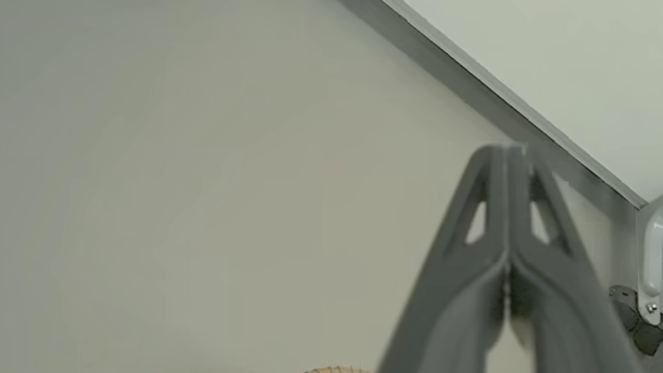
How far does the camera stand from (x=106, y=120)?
632 mm

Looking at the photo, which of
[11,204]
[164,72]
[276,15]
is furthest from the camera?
[276,15]

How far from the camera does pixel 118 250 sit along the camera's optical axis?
0.581 meters

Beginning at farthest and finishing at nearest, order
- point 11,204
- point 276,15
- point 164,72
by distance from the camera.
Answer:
1. point 276,15
2. point 164,72
3. point 11,204

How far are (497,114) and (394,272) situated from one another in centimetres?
36.4

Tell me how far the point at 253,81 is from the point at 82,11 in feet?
0.582

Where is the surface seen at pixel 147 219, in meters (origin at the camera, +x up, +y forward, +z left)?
(-0.028, 0.605, 0.156)

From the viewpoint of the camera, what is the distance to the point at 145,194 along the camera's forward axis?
2.018 ft

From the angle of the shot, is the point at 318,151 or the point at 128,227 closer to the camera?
the point at 128,227

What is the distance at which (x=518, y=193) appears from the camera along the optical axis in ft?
0.298

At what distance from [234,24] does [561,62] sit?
16.49 inches

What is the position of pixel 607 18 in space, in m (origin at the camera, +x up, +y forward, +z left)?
(0.212, 0.718, -0.344)

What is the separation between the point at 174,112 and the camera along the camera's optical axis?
66.7cm

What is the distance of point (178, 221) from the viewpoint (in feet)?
2.026

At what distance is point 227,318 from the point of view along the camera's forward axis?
0.595 meters

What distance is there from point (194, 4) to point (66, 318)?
1.228 ft

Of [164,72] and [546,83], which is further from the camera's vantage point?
[546,83]

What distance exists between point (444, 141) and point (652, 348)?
411 mm

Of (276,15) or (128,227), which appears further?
(276,15)

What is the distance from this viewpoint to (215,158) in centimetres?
66.5

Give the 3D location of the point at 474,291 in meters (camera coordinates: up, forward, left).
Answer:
(-0.013, 0.077, -0.018)

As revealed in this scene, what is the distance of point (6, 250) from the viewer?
0.544 meters

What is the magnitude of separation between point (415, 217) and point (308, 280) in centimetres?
17.0
